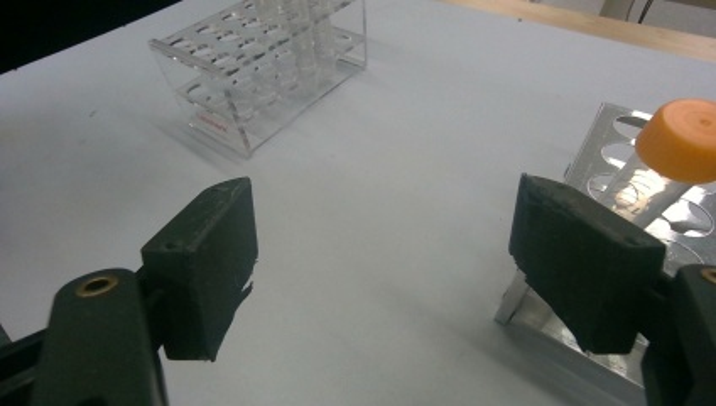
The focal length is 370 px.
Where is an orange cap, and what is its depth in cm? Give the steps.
Position in the image: (678, 137)
Edges: (675, 100), (675, 180)
Apparent span = 180 − 100 = 80 px
Real span ≈ 2.1 cm
Distance = focal length × real span / apparent span = 370 × 2.1 / 80 = 9.7 cm
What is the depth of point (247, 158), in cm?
28.2
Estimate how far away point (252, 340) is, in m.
0.19
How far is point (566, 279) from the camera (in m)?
0.08
